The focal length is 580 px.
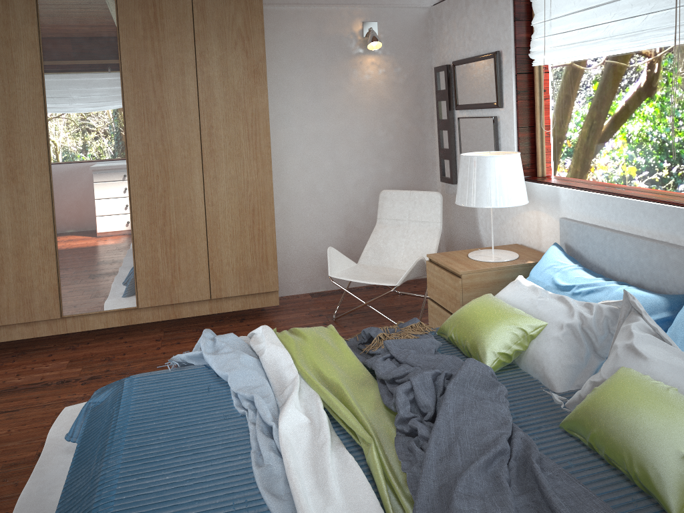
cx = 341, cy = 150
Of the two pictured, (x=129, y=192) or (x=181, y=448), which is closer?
(x=181, y=448)

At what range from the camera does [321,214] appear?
4.51 metres

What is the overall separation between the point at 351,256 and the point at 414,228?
728 mm

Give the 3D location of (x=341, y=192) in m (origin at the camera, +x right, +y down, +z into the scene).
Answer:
(0.00, 0.32, 4.54)

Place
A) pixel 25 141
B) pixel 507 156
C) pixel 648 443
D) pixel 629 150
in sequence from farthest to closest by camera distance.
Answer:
pixel 25 141
pixel 507 156
pixel 629 150
pixel 648 443

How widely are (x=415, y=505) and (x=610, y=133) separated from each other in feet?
7.26

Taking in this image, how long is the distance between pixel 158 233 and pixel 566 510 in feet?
9.37

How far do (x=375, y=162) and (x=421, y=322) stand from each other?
204 centimetres

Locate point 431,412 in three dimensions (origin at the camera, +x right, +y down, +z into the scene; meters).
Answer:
(0.27, 0.79, 1.76)

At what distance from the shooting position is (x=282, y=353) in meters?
2.39

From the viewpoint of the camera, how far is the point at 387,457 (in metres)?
1.69

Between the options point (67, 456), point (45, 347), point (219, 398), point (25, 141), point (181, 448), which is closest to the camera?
point (181, 448)

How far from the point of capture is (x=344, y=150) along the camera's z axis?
14.9 feet

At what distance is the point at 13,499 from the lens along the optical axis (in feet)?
7.04

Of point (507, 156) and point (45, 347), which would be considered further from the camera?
point (45, 347)

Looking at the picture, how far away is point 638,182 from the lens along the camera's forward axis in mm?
2823

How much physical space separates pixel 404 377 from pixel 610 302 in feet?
2.91

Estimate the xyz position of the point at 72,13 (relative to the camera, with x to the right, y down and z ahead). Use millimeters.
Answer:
(-1594, -815, 3448)

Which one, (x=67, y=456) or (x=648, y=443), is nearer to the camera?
(x=648, y=443)

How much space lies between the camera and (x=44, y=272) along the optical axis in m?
3.46

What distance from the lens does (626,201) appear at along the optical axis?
2715mm

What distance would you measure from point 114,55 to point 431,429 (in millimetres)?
2807

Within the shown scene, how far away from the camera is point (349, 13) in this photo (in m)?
4.49
